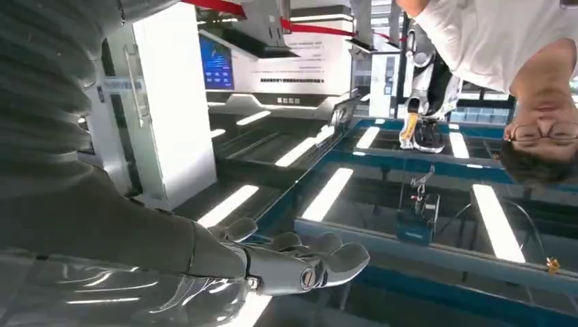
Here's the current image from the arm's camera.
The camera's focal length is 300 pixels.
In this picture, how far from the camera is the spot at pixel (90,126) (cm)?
around 349.5 centimeters
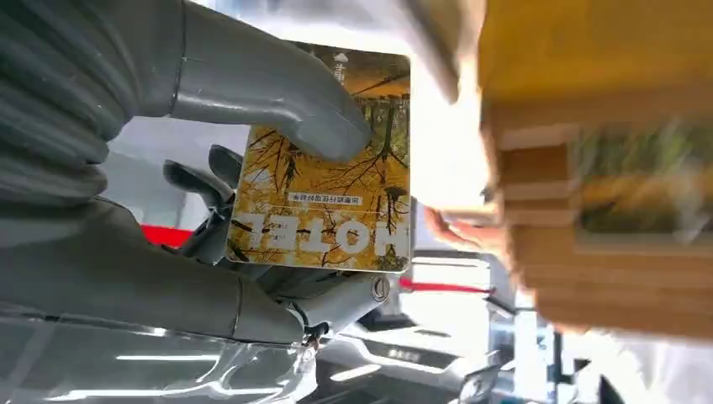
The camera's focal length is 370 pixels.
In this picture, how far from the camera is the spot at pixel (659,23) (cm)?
around 11.8 centimeters
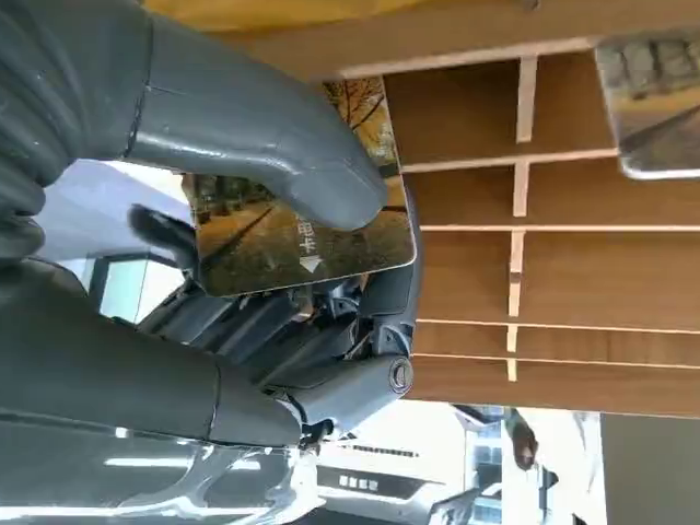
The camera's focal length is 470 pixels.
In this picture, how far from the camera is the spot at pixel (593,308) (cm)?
around 17.7 centimeters
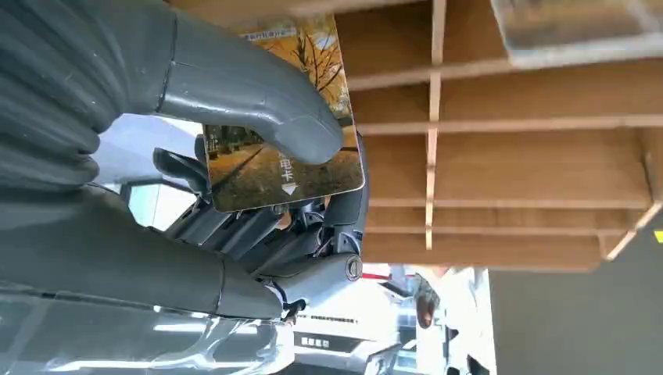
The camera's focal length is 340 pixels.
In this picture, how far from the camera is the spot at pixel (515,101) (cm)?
around 14.2 centimeters
